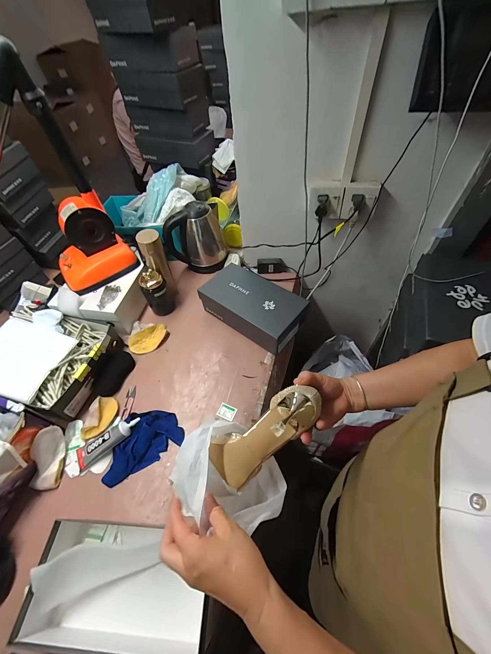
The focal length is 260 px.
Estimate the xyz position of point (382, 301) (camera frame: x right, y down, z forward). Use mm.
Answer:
(519, -98, 994)

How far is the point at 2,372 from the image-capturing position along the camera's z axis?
737 millimetres

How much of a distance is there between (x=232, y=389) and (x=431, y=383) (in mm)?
449

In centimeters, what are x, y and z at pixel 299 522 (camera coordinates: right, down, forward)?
(19.4, 70.6, 95.0)

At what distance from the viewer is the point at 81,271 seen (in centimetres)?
77.0

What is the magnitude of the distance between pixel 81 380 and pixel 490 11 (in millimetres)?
1067

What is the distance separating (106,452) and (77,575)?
0.21 metres

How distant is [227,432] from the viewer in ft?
1.24

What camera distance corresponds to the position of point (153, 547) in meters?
0.46

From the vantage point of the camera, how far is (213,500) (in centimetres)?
34.9

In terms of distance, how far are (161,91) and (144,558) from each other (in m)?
1.34

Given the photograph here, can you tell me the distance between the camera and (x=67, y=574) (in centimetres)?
45.0

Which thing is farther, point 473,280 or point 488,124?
point 473,280

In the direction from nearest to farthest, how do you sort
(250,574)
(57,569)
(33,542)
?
1. (250,574)
2. (57,569)
3. (33,542)

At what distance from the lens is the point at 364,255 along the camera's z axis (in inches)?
33.02

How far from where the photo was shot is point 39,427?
58.9cm

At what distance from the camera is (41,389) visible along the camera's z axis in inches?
26.27

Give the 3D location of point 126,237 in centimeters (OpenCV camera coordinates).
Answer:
(-43.1, -32.7, 95.5)

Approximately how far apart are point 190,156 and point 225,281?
0.65 metres

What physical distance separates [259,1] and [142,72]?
0.57 meters

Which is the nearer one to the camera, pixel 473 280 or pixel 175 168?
pixel 473 280

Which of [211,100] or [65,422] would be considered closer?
[65,422]

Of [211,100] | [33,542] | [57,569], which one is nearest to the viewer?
[57,569]
